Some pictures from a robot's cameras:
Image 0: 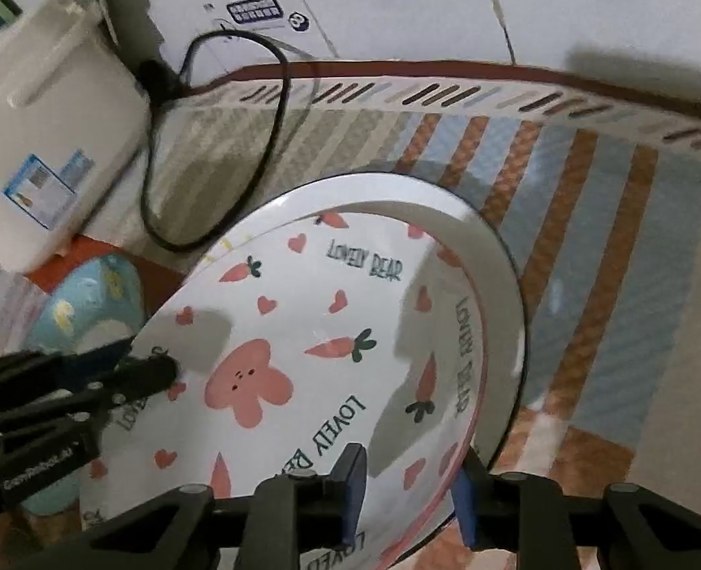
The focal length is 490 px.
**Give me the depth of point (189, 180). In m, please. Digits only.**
0.407

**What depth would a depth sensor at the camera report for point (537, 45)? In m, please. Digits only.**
0.280

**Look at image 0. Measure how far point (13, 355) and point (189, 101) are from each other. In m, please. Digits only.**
0.354

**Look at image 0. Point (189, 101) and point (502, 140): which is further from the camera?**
point (189, 101)

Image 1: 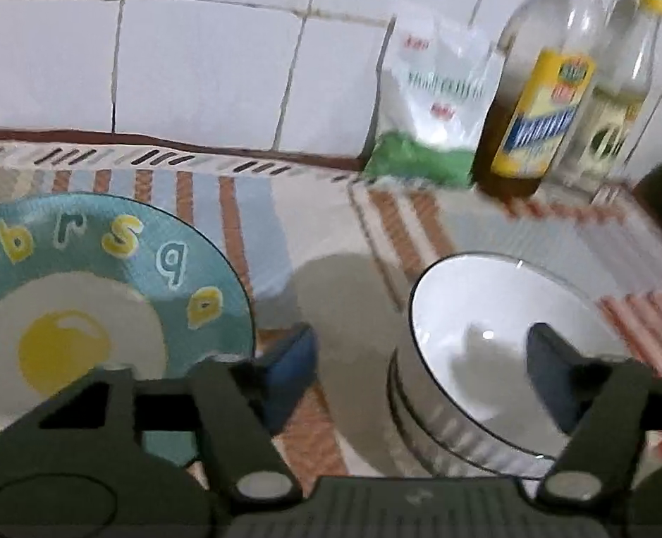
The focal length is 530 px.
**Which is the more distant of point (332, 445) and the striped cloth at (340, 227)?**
striped cloth at (340, 227)

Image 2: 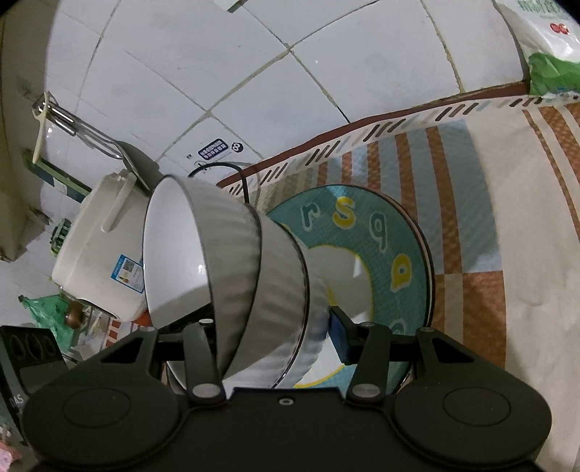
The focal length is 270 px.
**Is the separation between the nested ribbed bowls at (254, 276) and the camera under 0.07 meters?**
nope

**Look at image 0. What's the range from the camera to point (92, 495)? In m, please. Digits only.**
0.187

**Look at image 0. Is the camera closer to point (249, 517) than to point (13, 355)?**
yep

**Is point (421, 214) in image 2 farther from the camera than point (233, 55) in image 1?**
nope

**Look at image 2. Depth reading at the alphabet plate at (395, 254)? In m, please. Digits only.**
0.160

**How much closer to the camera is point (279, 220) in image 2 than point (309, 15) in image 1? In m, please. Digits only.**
0.142

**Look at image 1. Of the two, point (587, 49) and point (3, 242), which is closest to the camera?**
point (3, 242)

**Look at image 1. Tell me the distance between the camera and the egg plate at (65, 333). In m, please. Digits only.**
0.256

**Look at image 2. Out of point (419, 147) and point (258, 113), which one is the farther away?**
point (258, 113)

